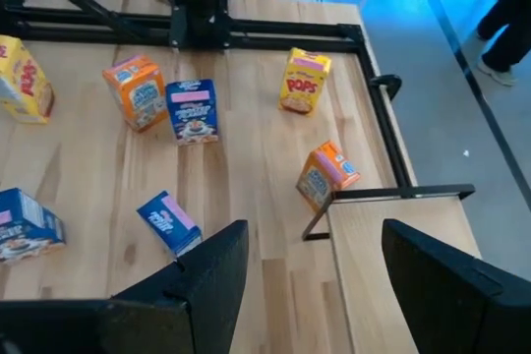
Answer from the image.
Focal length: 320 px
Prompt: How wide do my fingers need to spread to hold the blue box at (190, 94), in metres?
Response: About 0.073m.

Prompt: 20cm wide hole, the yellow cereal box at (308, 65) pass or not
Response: Yes.

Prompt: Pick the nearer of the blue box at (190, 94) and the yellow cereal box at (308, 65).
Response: The blue box.

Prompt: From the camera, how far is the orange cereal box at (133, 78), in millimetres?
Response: About 481mm.

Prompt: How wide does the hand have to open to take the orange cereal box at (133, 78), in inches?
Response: About 3.1in.

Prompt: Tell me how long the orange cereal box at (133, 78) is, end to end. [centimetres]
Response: About 12.2cm.

